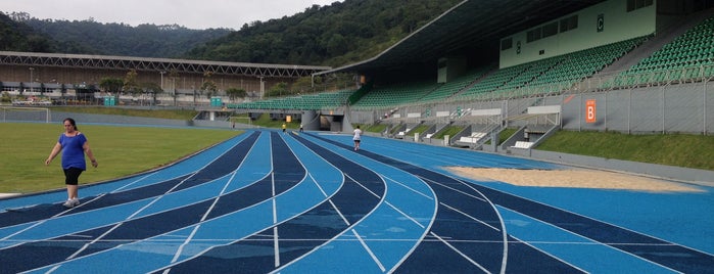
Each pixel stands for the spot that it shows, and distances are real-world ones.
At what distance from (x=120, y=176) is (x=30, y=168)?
3.07 m

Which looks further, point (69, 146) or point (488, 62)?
point (488, 62)

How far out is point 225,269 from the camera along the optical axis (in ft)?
16.5

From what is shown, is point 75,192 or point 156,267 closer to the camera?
point 156,267

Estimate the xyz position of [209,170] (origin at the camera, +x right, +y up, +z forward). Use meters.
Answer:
(-4.43, -1.00, 14.13)

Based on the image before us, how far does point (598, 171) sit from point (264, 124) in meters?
58.1

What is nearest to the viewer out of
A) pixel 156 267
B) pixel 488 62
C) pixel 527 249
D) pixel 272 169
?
pixel 156 267

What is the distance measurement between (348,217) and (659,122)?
15893mm

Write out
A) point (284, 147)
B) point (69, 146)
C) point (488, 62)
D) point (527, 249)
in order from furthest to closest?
point (488, 62)
point (284, 147)
point (69, 146)
point (527, 249)

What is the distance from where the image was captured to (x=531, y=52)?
38.2 meters

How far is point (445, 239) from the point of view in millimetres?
6574

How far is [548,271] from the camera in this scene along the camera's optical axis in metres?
5.28

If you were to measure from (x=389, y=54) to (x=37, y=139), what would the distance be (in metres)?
37.0

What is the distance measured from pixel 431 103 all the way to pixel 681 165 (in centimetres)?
2708

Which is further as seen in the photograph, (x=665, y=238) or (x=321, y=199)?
(x=321, y=199)

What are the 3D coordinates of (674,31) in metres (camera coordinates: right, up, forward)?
(17.23, 5.74, 25.45)

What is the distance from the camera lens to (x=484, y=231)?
23.4 ft

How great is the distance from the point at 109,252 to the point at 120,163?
34.7ft

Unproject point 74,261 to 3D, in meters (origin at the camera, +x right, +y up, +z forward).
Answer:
(-3.13, -1.37, 5.19)

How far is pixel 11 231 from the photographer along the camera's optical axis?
6.28 metres

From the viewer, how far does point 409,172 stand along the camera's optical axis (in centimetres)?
1523

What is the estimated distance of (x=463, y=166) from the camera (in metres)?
18.1

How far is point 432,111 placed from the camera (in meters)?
40.6
